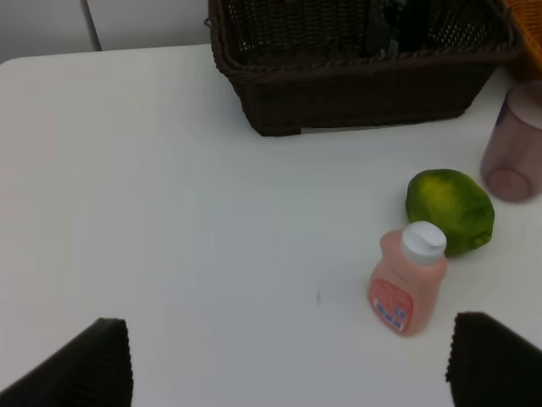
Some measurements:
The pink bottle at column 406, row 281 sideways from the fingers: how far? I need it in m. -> Right 0.088 m.
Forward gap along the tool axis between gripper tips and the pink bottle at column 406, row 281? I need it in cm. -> 20.2 cm.
